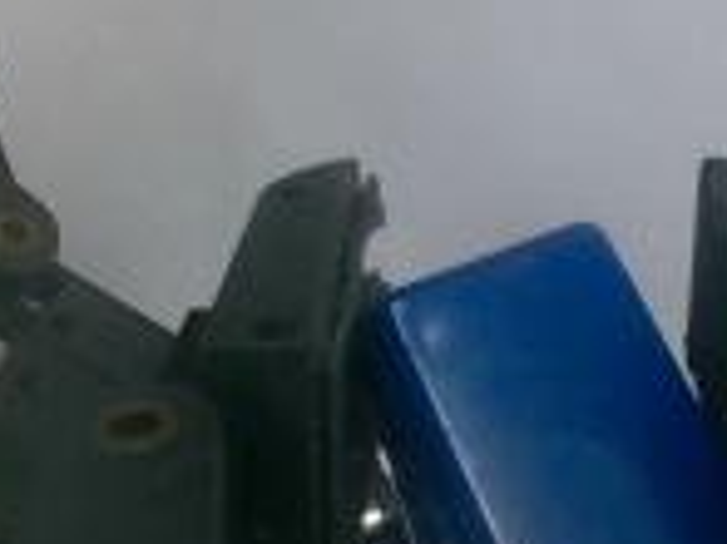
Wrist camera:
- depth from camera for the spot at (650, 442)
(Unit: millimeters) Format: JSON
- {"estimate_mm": 82}
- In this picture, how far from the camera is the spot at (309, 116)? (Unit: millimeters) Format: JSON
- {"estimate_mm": 204}
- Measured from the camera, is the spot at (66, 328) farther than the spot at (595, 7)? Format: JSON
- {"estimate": false}
